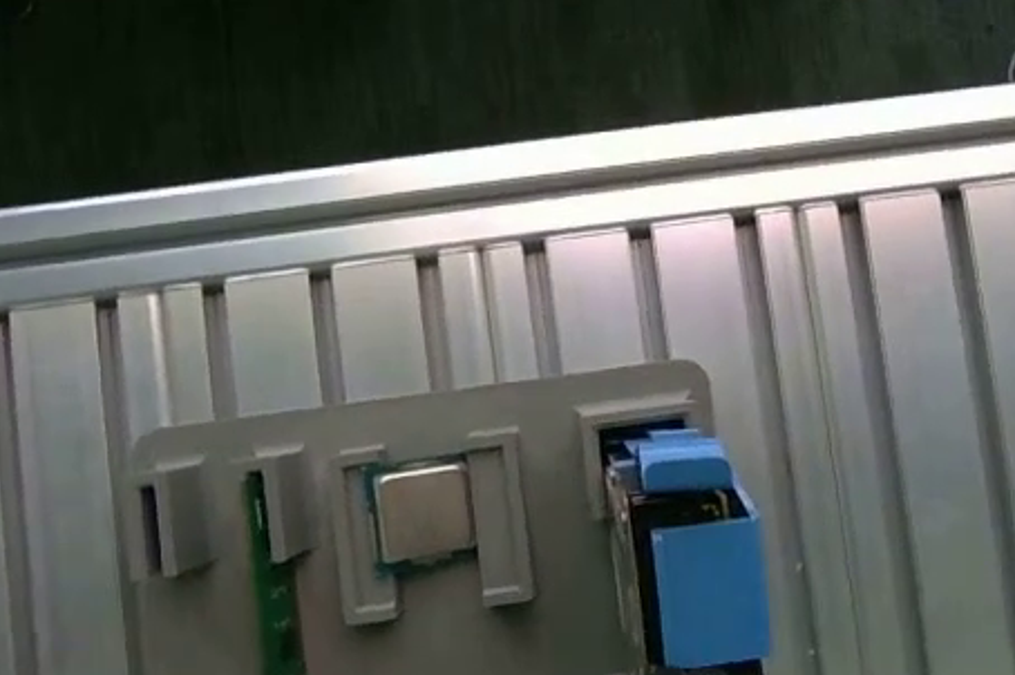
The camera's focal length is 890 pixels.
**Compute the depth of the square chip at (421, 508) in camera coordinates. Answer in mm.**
Around 302 mm.

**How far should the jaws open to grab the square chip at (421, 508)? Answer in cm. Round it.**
Best guess: 3 cm.

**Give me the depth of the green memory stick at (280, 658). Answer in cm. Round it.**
It's 29 cm away.

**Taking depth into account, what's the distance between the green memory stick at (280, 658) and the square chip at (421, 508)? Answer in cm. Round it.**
Roughly 7 cm.

